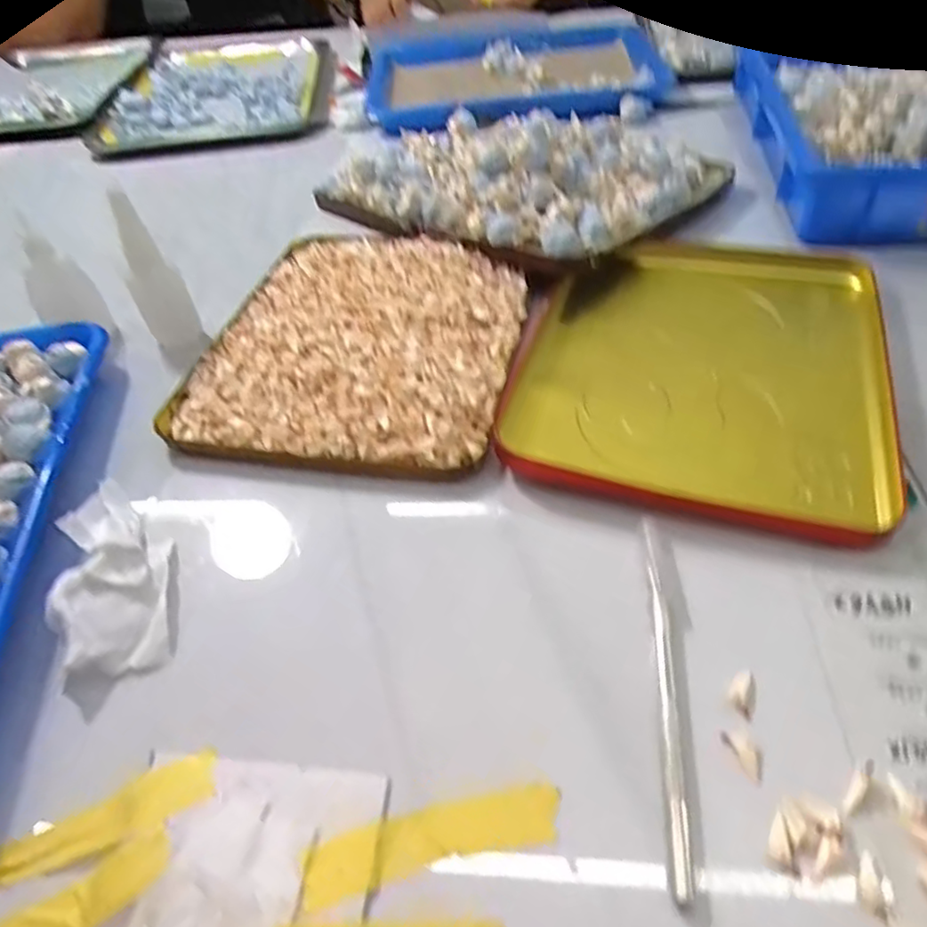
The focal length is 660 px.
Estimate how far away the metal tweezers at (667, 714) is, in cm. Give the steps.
Opposite edges: (655, 526), (685, 909)
Real size parallel to the image plane ≈ 15.5 cm
Apparent size = √((685 − 655)² + (909 − 526)²) = 384 px
Distance = focal length × real size / apparent size = 660 × 15.5 / 384 = 26.6 cm
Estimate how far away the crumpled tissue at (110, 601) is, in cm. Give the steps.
Opposite edges: (100, 485), (106, 698)
Real size parallel to the image plane ≈ 10.2 cm
Apparent size = √((106 − 100)² + (698 − 485)²) = 213 px
Distance = focal length × real size / apparent size = 660 × 10.2 / 213 = 31.6 cm
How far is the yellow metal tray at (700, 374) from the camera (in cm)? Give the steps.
Opposite edges: (496, 407), (897, 410)
Real size parallel to the image plane ≈ 25.1 cm
Apparent size = √((897 − 496)² + (410 − 407)²) = 401 px
Distance = focal length × real size / apparent size = 660 × 25.1 / 401 = 41.3 cm
